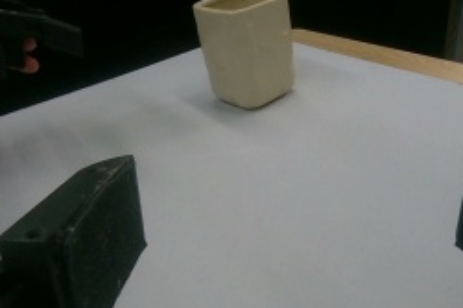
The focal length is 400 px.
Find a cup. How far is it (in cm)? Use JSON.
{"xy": [242, 17], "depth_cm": 38.5}
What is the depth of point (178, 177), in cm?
35.9
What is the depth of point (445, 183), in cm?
30.9
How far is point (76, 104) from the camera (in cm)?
52.5
